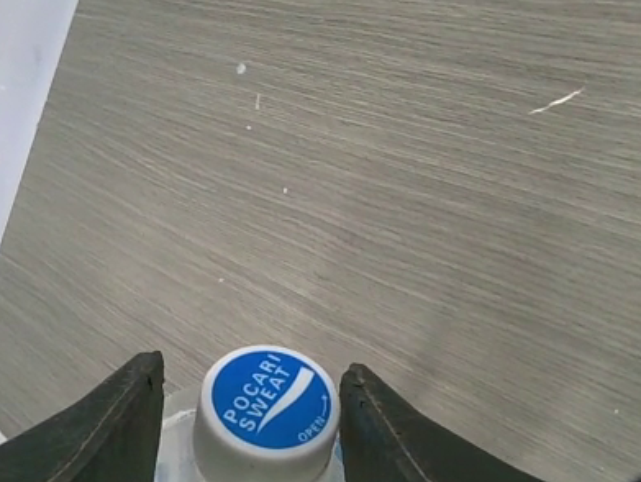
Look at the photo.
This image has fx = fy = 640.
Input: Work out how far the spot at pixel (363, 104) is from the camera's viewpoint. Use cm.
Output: 38.0 cm.
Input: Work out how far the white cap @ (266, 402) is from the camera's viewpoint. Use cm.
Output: 13.0 cm.
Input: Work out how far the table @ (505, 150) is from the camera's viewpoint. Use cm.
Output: 33.1 cm.
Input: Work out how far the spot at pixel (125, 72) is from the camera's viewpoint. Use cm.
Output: 50.3 cm.
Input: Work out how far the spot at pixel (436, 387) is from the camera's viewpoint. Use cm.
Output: 32.7 cm.
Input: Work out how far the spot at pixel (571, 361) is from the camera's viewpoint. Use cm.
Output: 29.7 cm.
